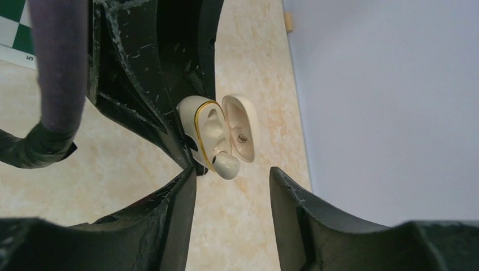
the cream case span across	42mm
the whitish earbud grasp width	18mm
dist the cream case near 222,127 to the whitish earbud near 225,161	22mm
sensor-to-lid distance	151mm
